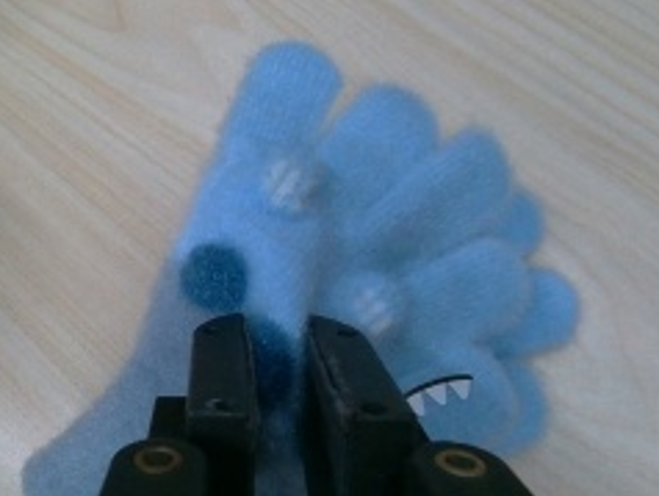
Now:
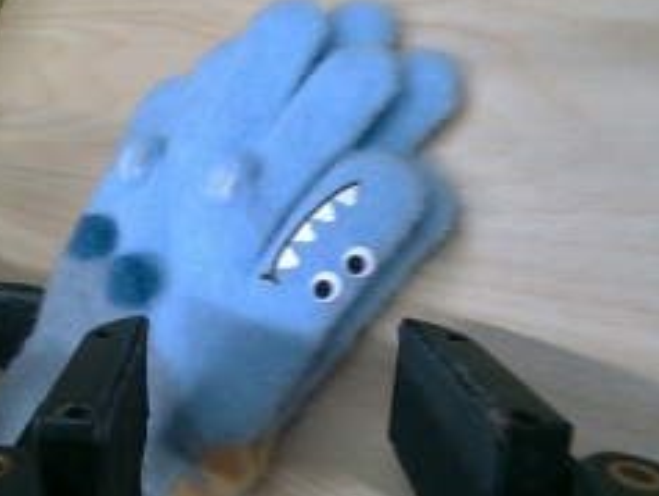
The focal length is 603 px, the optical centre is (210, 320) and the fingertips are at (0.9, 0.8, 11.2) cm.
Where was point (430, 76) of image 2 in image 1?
[552, 296]
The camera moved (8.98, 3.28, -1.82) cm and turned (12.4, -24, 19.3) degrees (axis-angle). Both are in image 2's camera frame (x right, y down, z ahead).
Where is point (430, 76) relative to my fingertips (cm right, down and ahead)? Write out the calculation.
In image 1: (552, 296)
Lens distortion: small
Corrected for the turn = (552, 296) rotated by (-12.4, 24, -19.3) degrees = (994, 228)
Parallax in x = 994 - 430 = 564 px
Pixels from centre = 994 - 210 = 784 px
Depth = (focal length * move right - pixels from centre * move ahead) / parallax = (603 * 8.98 - 784 * (-1.82)) / 564 = (5414.94 - (-1426.88)) / 564 = 6841.82 / 564 = 12.1 cm
Right of the camera = (x - centre x) * depth / focal length = (430 - 210) * 12.1 / 603 = 4.4 cm
Down from the camera = (y - centre y) * depth / focal length = (76 - 320) * 12.1 / 603 = -4.9 cm
Offset = (right, down, depth) - fingertips = (4.4, -4.9, 12.1) - (0.9, 0.8, 11.2) = (3.5, -5.7, 0.9) cm
Between the fingers? no
